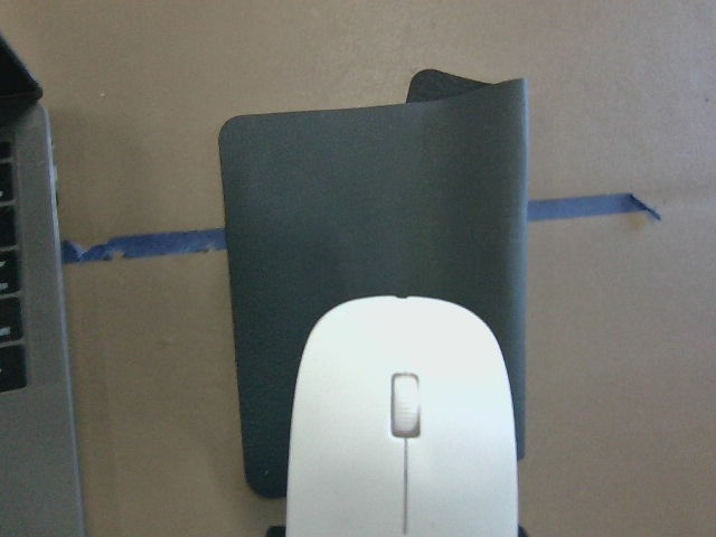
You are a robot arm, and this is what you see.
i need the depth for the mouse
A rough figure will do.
5 in
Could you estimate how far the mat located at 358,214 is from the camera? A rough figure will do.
9 in
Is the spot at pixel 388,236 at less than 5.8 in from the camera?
no
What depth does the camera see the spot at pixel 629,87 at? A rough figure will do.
11 in
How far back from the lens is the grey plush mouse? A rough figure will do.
I can't tell, because I don't see any grey plush mouse.
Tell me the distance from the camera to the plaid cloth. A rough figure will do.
I don't see a plaid cloth.
